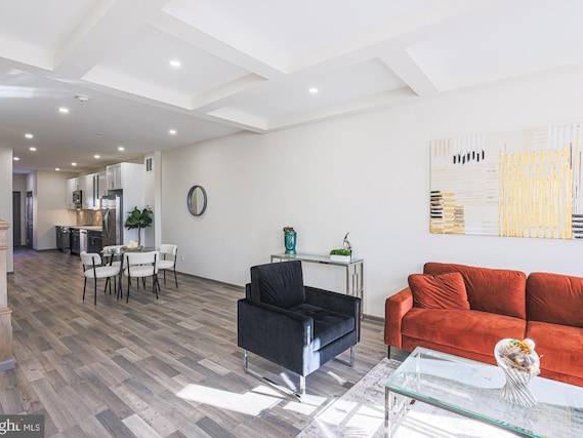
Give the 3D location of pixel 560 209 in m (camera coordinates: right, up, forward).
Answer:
(2.48, 0.08, 2.91)

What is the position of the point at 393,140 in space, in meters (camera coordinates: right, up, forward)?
(1.25, 0.96, 3.92)

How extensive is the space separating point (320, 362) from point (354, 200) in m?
2.32

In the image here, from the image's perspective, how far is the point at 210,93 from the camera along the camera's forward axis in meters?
3.86

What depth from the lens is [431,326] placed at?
109 inches

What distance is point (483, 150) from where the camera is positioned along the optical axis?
10.8 feet

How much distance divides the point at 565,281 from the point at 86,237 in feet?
33.1

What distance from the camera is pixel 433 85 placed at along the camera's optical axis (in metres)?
3.22

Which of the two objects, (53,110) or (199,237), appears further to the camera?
(199,237)

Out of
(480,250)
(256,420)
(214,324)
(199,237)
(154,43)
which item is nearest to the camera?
(256,420)

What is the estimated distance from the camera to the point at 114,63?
3181 millimetres

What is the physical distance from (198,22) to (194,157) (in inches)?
183

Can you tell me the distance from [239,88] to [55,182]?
10.6 meters

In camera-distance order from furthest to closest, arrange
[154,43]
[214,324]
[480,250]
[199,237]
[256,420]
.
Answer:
[199,237] → [214,324] → [480,250] → [154,43] → [256,420]

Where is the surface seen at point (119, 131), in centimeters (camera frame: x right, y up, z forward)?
(-295, 149, 567)

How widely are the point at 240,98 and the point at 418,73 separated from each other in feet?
6.25

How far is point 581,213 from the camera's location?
283 centimetres

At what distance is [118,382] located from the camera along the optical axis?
2741mm

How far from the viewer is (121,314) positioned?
14.7ft

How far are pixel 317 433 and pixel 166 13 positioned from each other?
285 centimetres

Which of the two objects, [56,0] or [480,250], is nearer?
[56,0]

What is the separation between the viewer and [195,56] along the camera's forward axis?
9.94 feet

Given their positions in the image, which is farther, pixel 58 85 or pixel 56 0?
pixel 58 85
